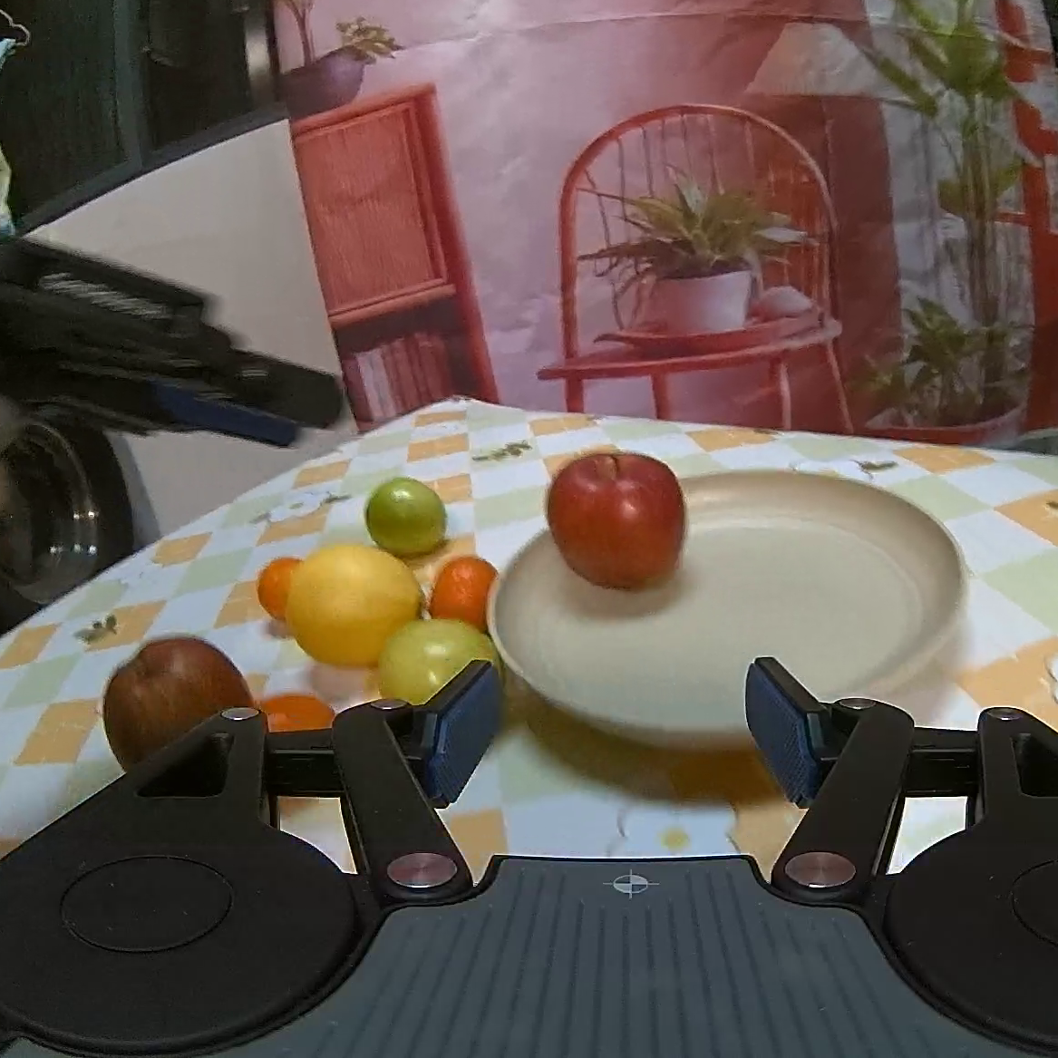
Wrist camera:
Query: Give me the depth of the lemon at (348, 597).
A) 2114 mm B) 533 mm C) 267 mm D) 1061 mm
Result: C)
Query: 30 mm wide hole, the apple at (616, 507) pass or not
A) No B) Yes
Result: A)
Query: Could you tell me how far apart the lemon at (348, 597) and the beige plate at (817, 573) really are?
A) 117 mm B) 205 mm
Result: B)
Query: Which one is more distant from the lens: the green fruit at (404, 511) or the apple at (616, 507)?
A) the apple B) the green fruit
Result: B)
